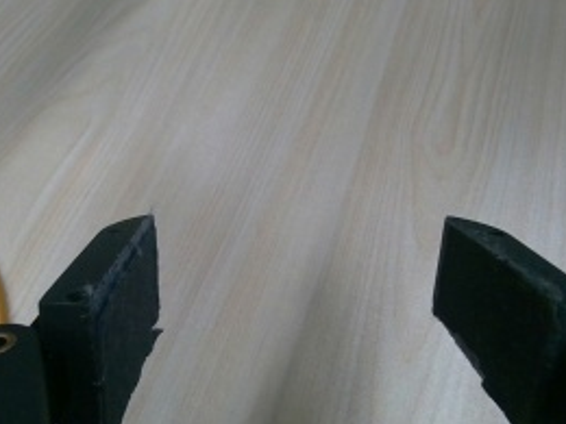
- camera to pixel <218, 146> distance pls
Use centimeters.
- The depth is 21.6 cm.
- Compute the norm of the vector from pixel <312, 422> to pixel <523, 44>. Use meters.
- Approximately 0.220 m.
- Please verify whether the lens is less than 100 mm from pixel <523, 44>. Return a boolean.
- False
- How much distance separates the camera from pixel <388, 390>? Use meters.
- It's about 0.164 m away.
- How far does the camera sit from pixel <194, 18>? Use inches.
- About 10.3 in.
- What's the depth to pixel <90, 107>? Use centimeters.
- 22.6 cm from the camera.
